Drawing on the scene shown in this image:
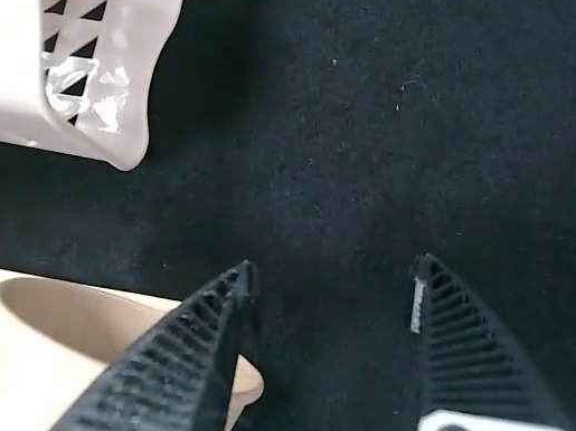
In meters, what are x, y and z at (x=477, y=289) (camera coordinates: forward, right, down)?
(0.175, 0.065, 0.026)

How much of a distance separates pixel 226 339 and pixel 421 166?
106 mm

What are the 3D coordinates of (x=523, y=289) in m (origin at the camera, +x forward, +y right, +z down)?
(0.175, 0.081, 0.026)

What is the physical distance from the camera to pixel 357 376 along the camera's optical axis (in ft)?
0.570

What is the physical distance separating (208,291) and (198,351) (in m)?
0.019

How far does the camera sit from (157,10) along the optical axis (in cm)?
19.5

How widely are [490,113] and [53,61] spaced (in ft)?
0.539

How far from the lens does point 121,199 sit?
18.7 cm

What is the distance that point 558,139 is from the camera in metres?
0.181

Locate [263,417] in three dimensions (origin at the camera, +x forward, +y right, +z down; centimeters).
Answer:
(17.4, -0.8, 6.9)

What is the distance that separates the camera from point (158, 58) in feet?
0.633

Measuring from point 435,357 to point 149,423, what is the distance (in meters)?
0.054

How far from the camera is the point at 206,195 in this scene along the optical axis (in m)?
0.185

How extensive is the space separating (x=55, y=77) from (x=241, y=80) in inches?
2.76

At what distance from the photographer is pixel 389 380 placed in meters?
0.173

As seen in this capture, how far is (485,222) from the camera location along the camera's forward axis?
0.178 meters

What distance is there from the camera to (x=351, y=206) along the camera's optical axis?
0.182 meters

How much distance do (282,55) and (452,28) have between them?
0.064 meters
